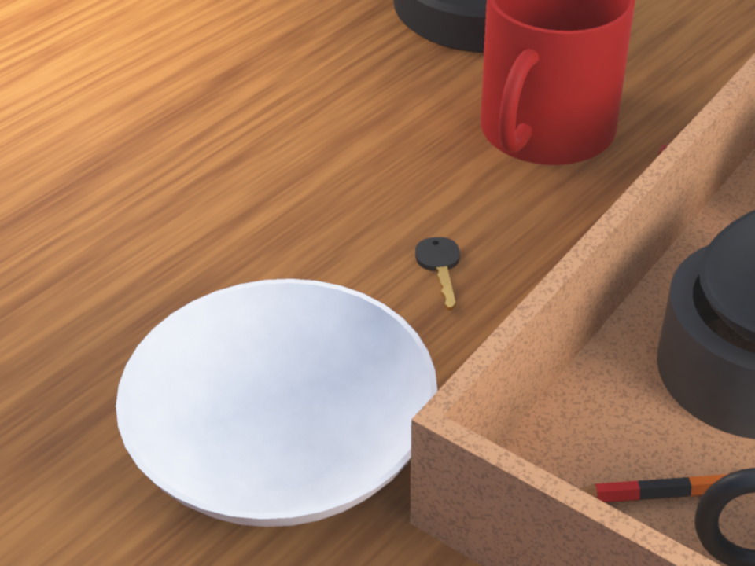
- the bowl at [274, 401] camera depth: 65 centimetres
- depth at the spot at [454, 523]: 57 centimetres
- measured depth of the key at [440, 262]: 72 centimetres
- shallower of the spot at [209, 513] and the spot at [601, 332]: the spot at [209, 513]
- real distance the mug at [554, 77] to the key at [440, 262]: 13 centimetres
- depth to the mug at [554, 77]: 75 centimetres
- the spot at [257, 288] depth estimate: 65 centimetres
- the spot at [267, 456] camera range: 62 centimetres
